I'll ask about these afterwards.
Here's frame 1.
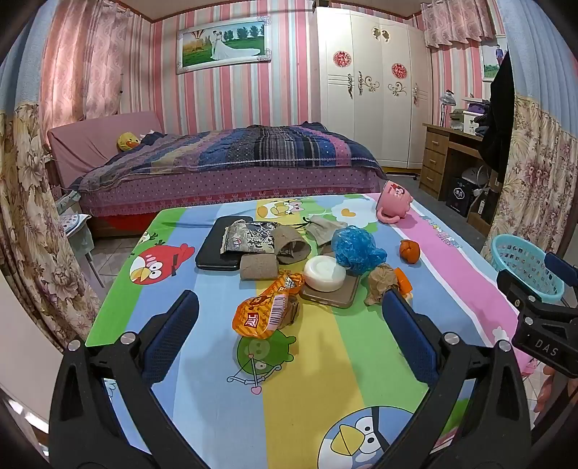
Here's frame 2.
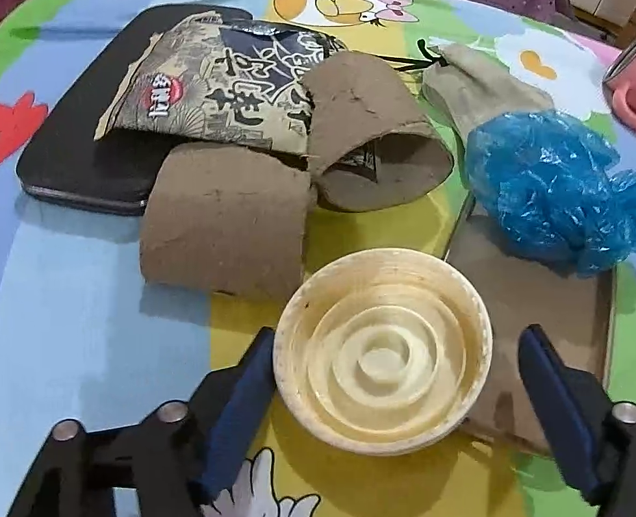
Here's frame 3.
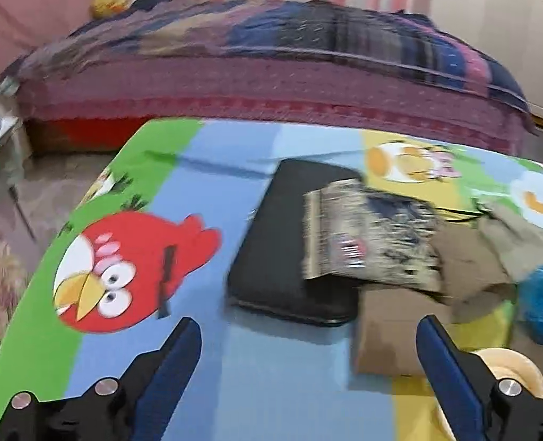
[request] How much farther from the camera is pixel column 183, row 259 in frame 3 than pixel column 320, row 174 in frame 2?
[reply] 93 mm
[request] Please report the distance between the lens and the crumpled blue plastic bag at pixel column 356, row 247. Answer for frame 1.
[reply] Around 284 mm
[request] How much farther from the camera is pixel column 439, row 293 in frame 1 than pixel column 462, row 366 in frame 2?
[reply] 171 mm
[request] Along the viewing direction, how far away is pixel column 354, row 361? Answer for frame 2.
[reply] Around 107 mm
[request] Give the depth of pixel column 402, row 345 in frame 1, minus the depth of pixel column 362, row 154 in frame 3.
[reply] -242 mm
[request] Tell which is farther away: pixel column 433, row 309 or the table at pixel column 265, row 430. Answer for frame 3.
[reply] Pixel column 433, row 309
